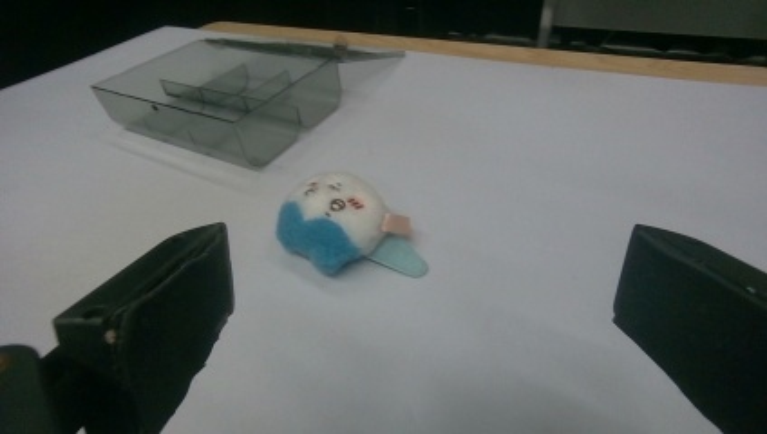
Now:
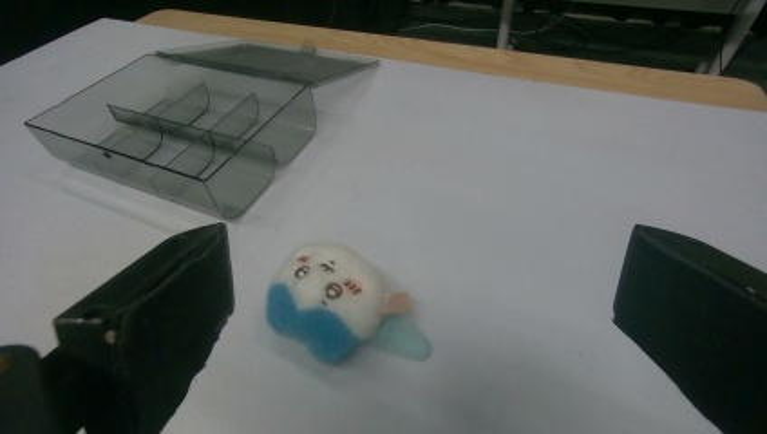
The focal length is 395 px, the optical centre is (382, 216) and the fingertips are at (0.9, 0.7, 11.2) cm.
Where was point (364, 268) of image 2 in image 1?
[367, 190]
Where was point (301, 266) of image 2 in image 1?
[310, 188]
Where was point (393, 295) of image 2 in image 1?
[394, 216]
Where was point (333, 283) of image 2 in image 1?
[338, 199]
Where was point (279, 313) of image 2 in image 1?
[287, 225]
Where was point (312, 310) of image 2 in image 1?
[316, 219]
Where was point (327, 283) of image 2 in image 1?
[332, 199]
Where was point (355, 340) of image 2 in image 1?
[354, 249]
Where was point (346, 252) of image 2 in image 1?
[352, 178]
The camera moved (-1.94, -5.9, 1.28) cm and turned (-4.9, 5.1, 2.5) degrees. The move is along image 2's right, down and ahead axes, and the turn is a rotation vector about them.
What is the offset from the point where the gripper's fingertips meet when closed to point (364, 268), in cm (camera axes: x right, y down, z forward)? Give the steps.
Same point in image 1: (367, 190)
Lens distortion: small
Corrected for the turn = (367, 190) rotated by (4.9, -5.1, -2.5) degrees = (329, 157)
Disparity in y = 157 - 268 = -111 px
Pixels from centre = 157 - 216 = -59 px
Depth = (focal length * move down - pixels from centre * move ahead) / disparity = (395 * (-5.9) - (-59) * 1.28) / (-111) = (-2330.5 - (-75.52)) / (-111) = -2254.98 / (-111) = 20.3 cm
Right of the camera = (x - centre x) * depth / focal length = (364 - 382) * 20.3 / 395 = -0.9 cm
Down from the camera = (y - centre y) * depth / focal length = (268 - 216) * 20.3 / 395 = 2.7 cm
From the fingertips = (right, down, depth) - fingertips = (-0.9, 2.7, 20.3) - (0.9, 0.7, 11.2) = (-1.8, 2.0, 9.1) cm
If I closed now, would that point be between the fingertips? no
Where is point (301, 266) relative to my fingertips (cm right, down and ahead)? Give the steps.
Same point in image 1: (310, 188)
Lens distortion: small
Corrected for the turn = (310, 188) rotated by (4.9, -5.1, -2.5) degrees = (270, 157)
Disparity in y = 157 - 266 = -109 px
Pixels from centre = 157 - 216 = -59 px
Depth = (focal length * move down - pixels from centre * move ahead) / disparity = (395 * (-5.9) - (-59) * 1.28) / (-109) = (-2330.5 - (-75.52)) / (-109) = -2254.98 / (-109) = 20.7 cm
Right of the camera = (x - centre x) * depth / focal length = (301 - 382) * 20.7 / 395 = -4.2 cm
Down from the camera = (y - centre y) * depth / focal length = (266 - 216) * 20.7 / 395 = 2.6 cm
From the fingertips = (right, down, depth) - fingertips = (-4.2, 2.6, 20.7) - (0.9, 0.7, 11.2) = (-5.1, 1.9, 9.5) cm
If I closed now, would that point be between the fingertips? no
